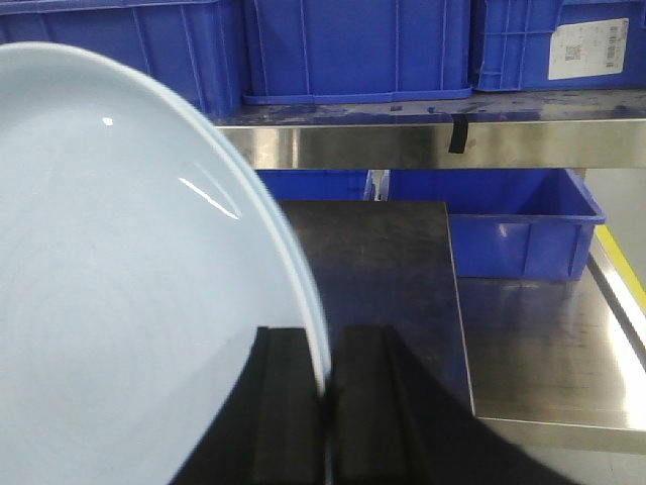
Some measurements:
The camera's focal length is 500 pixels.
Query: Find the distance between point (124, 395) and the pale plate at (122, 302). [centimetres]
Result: 3.2 cm
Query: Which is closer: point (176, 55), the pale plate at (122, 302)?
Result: the pale plate at (122, 302)
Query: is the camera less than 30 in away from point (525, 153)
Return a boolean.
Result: true
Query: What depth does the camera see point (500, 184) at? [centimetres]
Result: 135.8 cm
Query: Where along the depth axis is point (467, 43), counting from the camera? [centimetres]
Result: 72.1 cm
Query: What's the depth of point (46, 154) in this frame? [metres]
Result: 0.168 m
